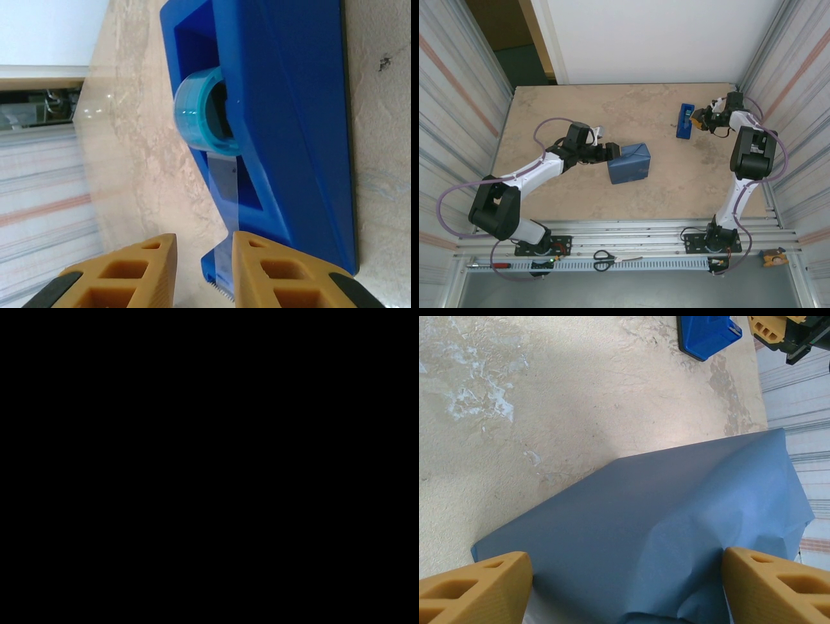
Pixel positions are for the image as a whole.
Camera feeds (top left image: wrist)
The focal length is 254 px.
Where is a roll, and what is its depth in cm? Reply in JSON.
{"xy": [199, 115], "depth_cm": 9.3}
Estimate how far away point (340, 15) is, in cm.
11.4
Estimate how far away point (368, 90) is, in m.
0.115
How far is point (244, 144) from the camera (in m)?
0.096
